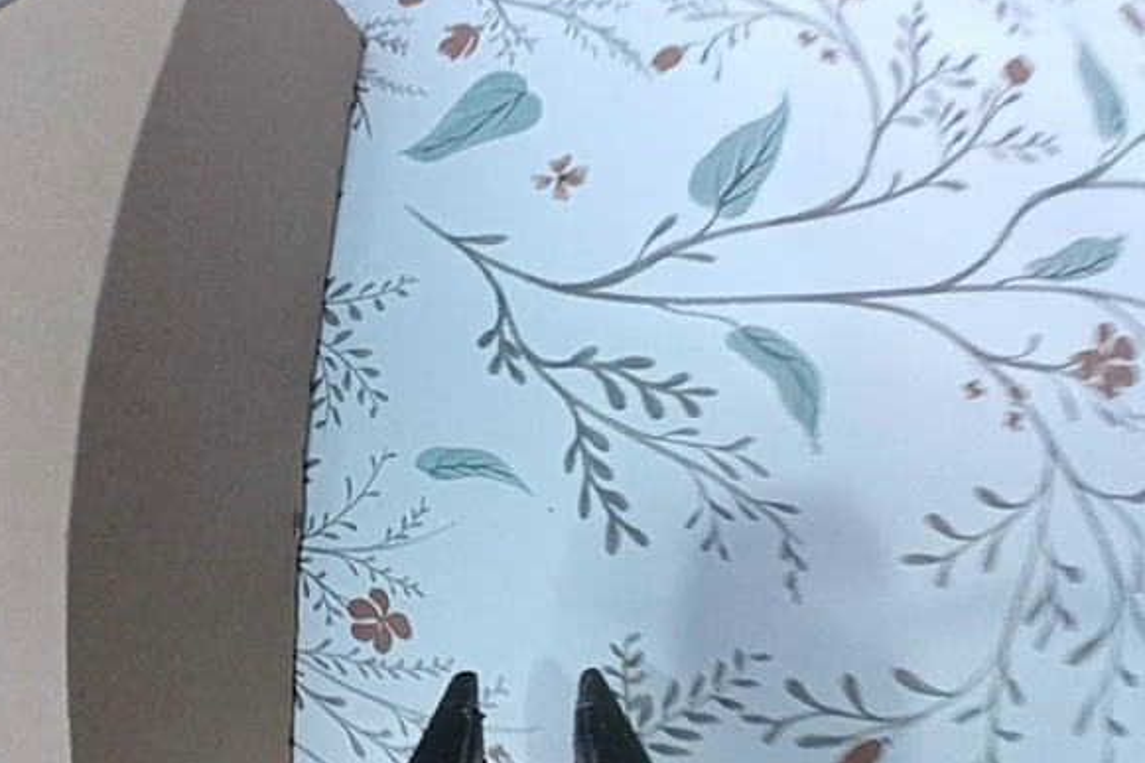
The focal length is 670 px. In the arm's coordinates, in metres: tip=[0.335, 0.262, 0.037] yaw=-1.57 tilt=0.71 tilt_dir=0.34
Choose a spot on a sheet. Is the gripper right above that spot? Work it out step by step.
Sheet: pixel (726, 389)
Where the gripper would land: (524, 697)
Error right in the image ≈ 0.033 m
Error up in the image ≈ 0.050 m
Image right, in the arm's axes = (cos(yaw), sin(yaw)) = (cos(-1.57), sin(-1.57)) = (0.001, -1.000)
Image up, in the arm's axes = (-sin(yaw), cos(yaw)) = (1.000, 0.001)
Move = error right × image right + error up × image up = 0.033 × (0.001, -1.000) + 0.050 × (1.000, 0.001) = (0.050, -0.033) m
Goal = tip + move = (0.335, 0.262) + (0.050, -0.033) = (0.385, 0.229) m
Length of the move = √(0.050² + (-0.033)²) = 0.060 m
Lined up (within 0.02 m)? 0.060 ≥ 0.02, so no
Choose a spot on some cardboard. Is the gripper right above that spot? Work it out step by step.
Cardboard: pixel (113, 158)
Where the gripper would land: (524, 697)
Error right in the image ≈ -0.060 m
Error up in the image ≈ 0.086 m
Image right, in the arm's axes = (cos(yaw), sin(yaw)) = (cos(-1.57), sin(-1.57)) = (0.001, -1.000)
Image up, in the arm's axes = (-sin(yaw), cos(yaw)) = (1.000, 0.001)
Move = error right × image right + error up × image up = -0.060 × (0.001, -1.000) + 0.086 × (1.000, 0.001) = (0.086, 0.060) m
Goal = tip + move = (0.335, 0.262) + (0.086, 0.060) = (0.421, 0.322) m
Length of the move = √(0.086² + 0.060²) = 0.105 m
Lined up (within 0.02 m)? 0.105 ≥ 0.02, so no
